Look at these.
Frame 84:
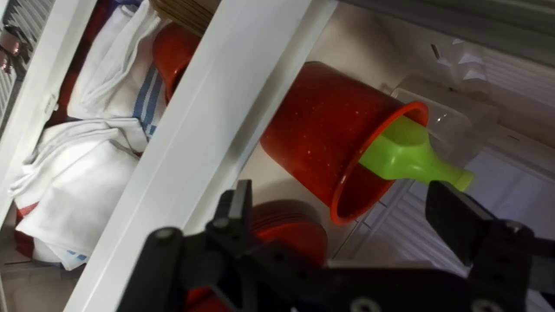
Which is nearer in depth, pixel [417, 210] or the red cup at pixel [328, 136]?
The red cup at pixel [328, 136]
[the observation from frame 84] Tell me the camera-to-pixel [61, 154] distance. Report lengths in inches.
14.9 inches
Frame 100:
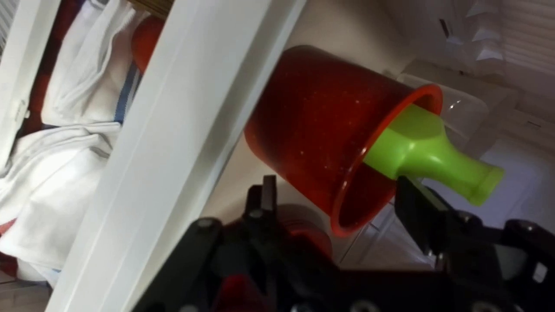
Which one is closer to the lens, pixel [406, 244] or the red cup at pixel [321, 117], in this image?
The red cup at pixel [321, 117]
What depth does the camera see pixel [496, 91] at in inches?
10.2 inches
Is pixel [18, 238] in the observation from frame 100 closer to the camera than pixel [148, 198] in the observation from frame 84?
No
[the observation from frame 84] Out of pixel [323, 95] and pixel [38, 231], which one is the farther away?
Pixel [38, 231]
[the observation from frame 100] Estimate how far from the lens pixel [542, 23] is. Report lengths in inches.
6.9 inches
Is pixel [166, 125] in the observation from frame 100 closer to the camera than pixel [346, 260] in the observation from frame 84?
Yes
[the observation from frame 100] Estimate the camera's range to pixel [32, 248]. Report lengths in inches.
14.1 inches
